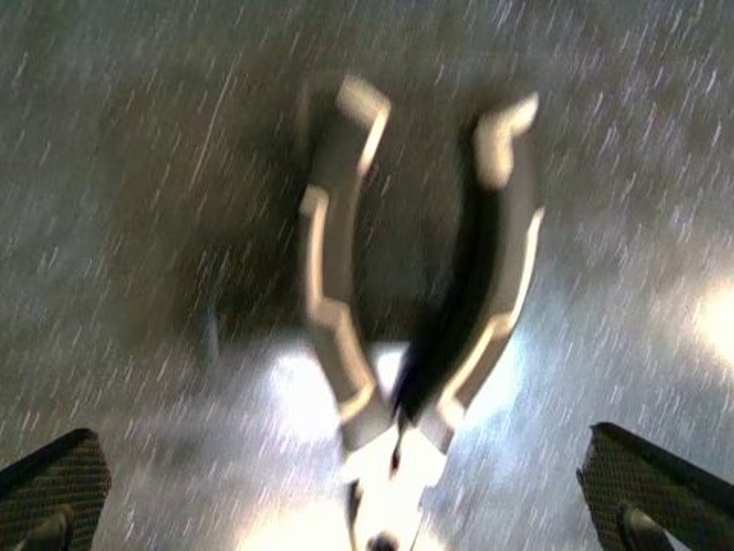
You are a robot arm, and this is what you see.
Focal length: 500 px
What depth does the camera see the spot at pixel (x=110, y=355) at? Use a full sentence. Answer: The depth of the spot at pixel (x=110, y=355) is 13.0 centimeters.
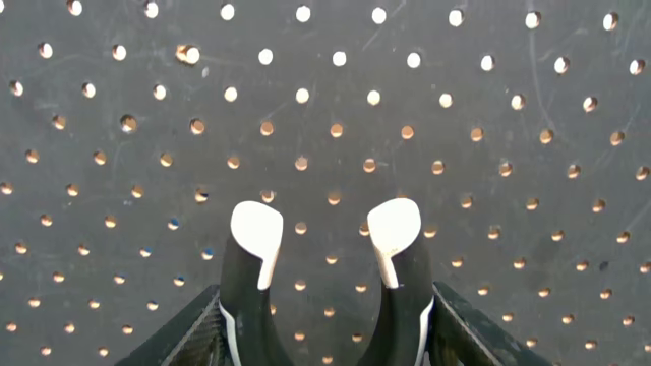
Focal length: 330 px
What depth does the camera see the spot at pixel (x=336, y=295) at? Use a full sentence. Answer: The depth of the spot at pixel (x=336, y=295) is 14.0 centimeters.
